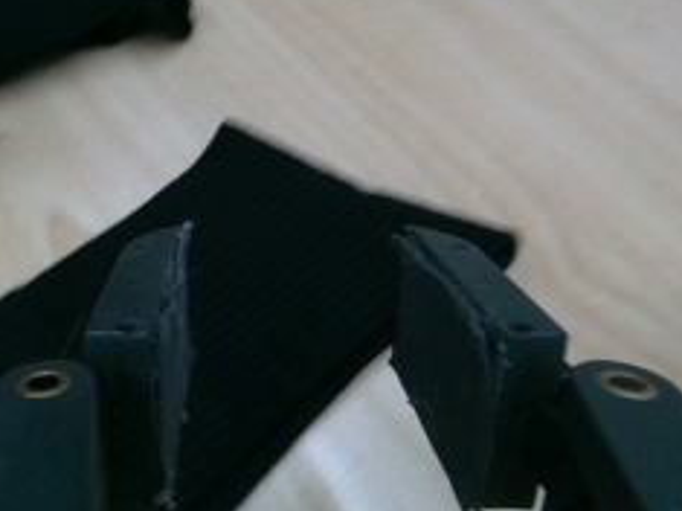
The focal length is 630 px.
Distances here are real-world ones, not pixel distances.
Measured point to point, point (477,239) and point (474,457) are 4.8 inches apart.
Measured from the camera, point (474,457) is 3.1 inches away.
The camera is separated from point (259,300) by 6.8 inches.
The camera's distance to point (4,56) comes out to 8.3 inches.
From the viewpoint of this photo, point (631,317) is 7.5 inches away.
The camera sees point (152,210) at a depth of 7.5 inches.
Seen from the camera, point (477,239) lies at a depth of 7.7 inches.
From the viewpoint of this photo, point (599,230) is 8.2 inches away.
